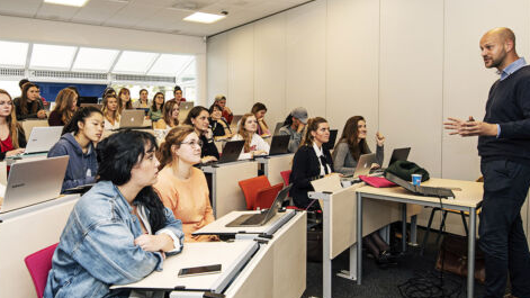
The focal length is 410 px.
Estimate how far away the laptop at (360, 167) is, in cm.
374.1
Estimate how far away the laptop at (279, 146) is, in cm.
458.8
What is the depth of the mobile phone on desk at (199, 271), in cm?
140.4
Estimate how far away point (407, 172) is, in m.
3.25
